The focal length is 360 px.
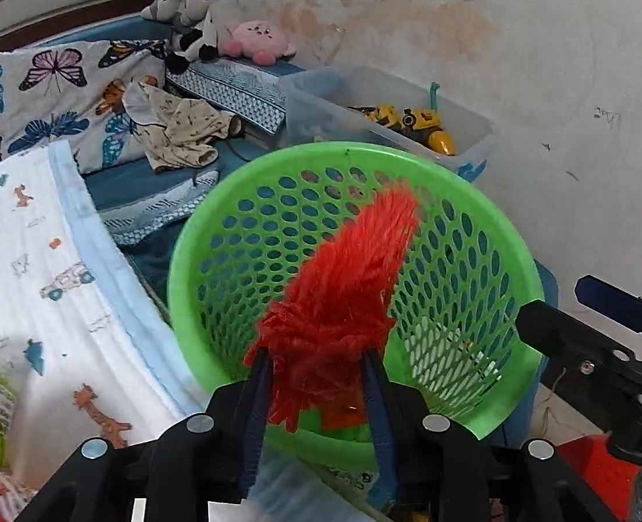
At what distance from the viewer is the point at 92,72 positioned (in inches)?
30.46

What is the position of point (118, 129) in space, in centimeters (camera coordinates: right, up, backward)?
(-55.3, 36.5, -81.5)

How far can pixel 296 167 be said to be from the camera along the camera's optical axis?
0.310m

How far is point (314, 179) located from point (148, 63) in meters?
0.958

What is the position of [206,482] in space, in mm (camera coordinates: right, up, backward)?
(-24, -46, -62)

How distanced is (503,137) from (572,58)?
267 mm

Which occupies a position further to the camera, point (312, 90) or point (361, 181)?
point (312, 90)

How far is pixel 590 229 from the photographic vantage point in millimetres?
658

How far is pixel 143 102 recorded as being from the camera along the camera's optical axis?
842 mm

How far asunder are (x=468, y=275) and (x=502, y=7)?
0.657m

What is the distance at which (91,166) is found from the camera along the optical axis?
77.8cm

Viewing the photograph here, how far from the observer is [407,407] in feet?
0.277

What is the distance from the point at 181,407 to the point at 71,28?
1.465m

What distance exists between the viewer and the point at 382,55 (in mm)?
807

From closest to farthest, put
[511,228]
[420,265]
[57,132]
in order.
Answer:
1. [511,228]
2. [420,265]
3. [57,132]

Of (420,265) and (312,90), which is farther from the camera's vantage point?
(312,90)

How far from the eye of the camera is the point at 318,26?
86.9 cm
